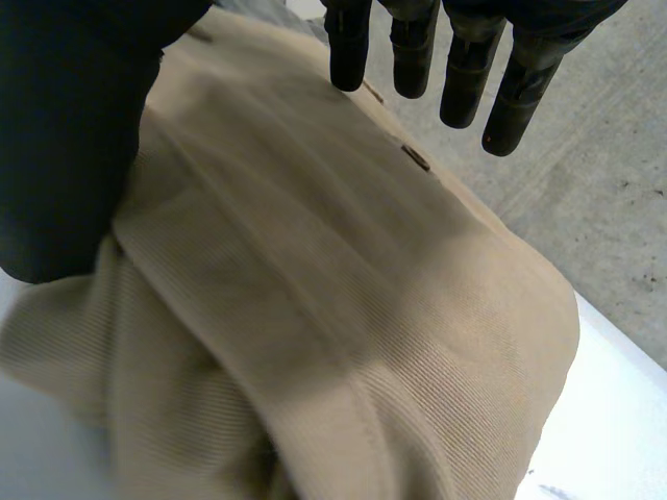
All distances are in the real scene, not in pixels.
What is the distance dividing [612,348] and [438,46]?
0.571m

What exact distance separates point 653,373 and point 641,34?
1.478 ft

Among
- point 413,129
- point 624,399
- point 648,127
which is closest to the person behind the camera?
point 624,399

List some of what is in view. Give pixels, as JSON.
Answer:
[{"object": "ribbed tan cloth", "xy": [344, 293]}]

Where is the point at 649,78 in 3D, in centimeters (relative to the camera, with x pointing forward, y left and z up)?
(55.4, -43.5, 22.9)

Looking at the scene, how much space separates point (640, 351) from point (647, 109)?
1.070ft

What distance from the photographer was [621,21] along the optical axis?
57.3 cm

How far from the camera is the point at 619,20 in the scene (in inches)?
22.63

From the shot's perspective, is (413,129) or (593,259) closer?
(593,259)

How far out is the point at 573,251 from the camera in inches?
23.85

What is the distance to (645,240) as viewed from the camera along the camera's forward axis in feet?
1.818

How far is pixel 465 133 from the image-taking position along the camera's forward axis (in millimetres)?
707

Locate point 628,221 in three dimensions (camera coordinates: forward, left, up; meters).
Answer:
(0.566, -0.416, 0.035)

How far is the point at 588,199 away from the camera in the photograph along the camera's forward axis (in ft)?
1.954

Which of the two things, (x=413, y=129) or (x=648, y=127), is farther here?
(x=413, y=129)

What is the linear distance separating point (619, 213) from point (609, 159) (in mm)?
77

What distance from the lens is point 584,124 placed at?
599 millimetres

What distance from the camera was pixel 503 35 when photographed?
66.6 centimetres
